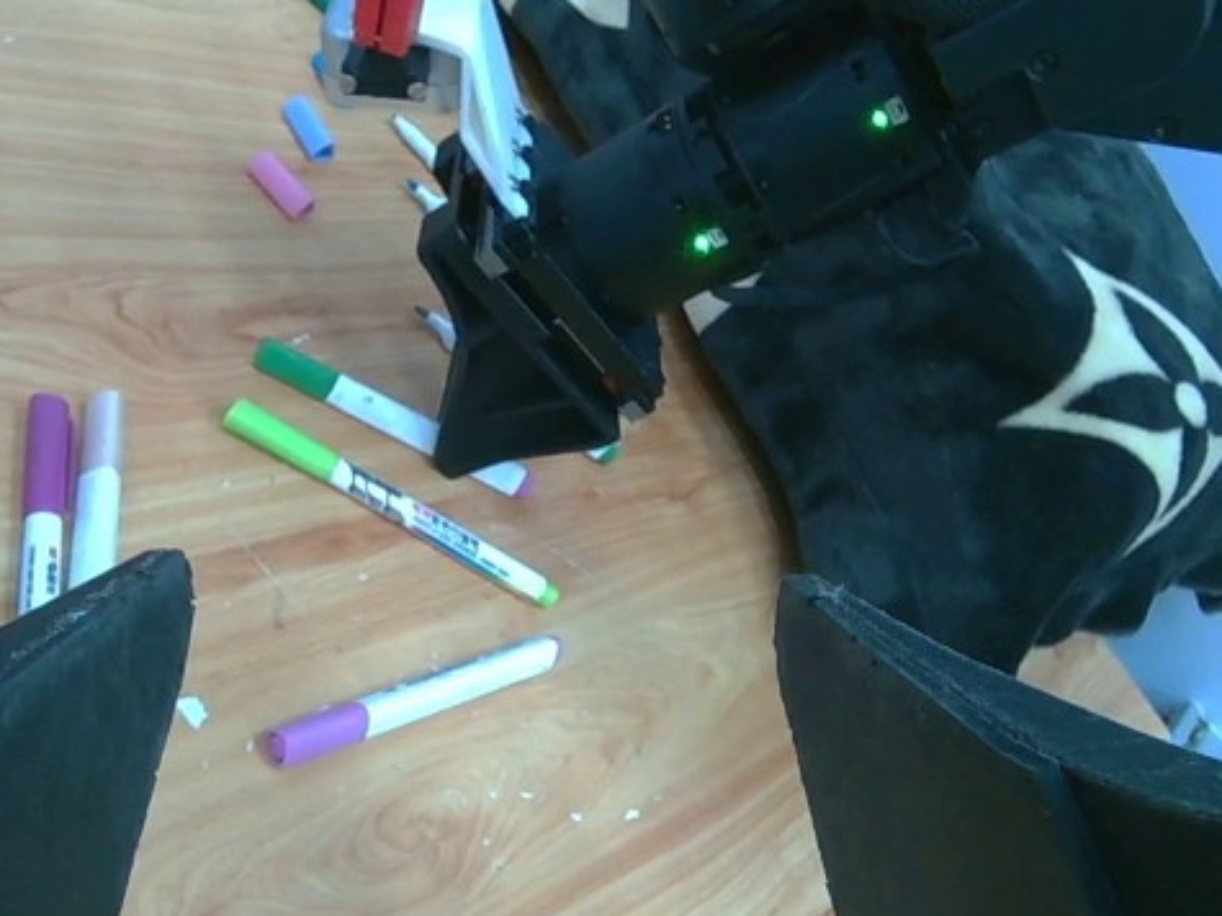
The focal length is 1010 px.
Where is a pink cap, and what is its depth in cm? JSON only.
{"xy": [333, 726], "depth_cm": 30.3}
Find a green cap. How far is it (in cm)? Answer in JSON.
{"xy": [253, 423], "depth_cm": 34.8}
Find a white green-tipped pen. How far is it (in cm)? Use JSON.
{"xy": [276, 358], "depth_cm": 37.1}
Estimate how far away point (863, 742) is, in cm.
11.4
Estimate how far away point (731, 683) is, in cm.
43.3
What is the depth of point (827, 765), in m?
0.125
